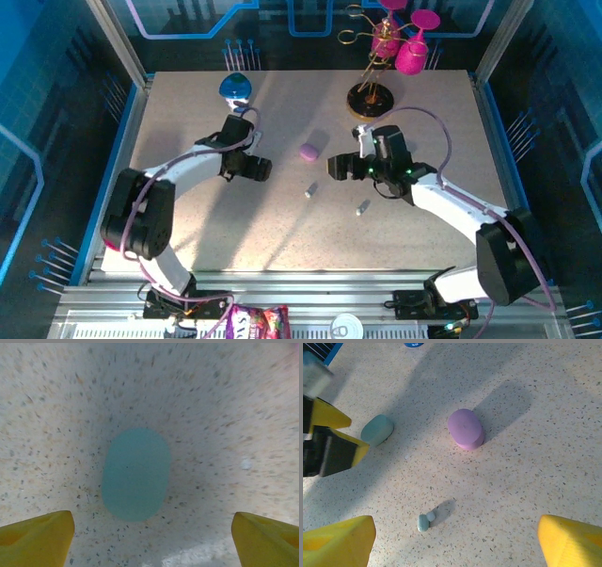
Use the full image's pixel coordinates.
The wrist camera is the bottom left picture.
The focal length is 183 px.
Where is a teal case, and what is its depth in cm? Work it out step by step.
Pixel: (136, 474)
Edge pixels: (126, 519), (146, 428)
Apparent size = √((146 − 126)² + (519 − 428)²) = 93 px
Real size ≈ 5.8 cm
Distance = focal length × real size / apparent size = 183 × 5.8 / 93 = 11.4 cm
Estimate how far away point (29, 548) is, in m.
0.064
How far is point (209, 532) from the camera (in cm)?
13.7
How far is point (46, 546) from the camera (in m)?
0.072
